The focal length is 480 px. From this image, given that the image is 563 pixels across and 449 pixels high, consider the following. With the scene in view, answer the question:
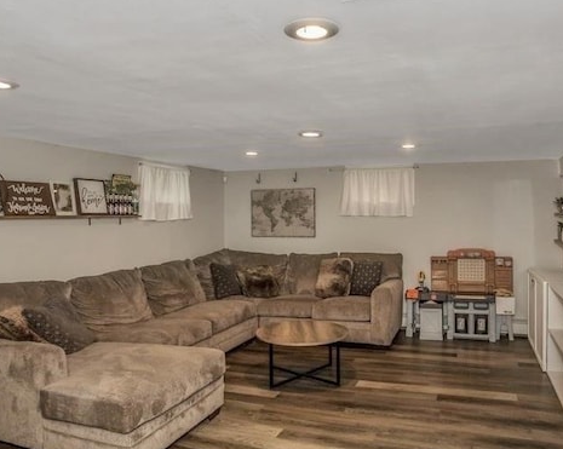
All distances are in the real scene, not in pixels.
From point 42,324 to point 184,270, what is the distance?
2.20 m

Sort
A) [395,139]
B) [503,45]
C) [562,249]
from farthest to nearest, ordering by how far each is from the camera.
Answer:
[562,249]
[395,139]
[503,45]

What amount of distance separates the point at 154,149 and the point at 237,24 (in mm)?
3077

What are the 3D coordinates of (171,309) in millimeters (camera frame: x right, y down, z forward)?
(-1084, 839, 4800)

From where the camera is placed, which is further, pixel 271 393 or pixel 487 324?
pixel 487 324

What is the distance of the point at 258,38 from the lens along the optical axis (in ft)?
5.47

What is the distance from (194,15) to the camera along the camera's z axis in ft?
4.84

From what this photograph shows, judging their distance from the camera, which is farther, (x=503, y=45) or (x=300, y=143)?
(x=300, y=143)

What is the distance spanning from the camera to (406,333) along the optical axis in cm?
556

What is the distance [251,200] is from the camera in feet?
21.6

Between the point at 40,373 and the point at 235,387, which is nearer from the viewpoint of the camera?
the point at 40,373

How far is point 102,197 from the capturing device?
15.0ft

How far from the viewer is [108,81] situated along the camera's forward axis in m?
2.23

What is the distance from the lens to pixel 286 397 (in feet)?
12.3

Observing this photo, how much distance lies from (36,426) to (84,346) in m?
0.66

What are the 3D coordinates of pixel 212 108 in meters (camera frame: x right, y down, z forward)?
(-0.39, -0.66, 2.76)

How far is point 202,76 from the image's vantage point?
214cm

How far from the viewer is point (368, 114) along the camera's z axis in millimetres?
2929

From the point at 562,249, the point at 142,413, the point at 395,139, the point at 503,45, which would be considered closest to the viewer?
the point at 503,45

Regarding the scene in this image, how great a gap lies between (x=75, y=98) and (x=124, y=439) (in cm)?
183

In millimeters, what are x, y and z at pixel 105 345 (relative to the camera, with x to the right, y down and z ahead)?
(-1261, 874, 3524)

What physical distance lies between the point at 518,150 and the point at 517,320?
80.0 inches

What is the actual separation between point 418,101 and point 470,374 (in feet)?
8.81
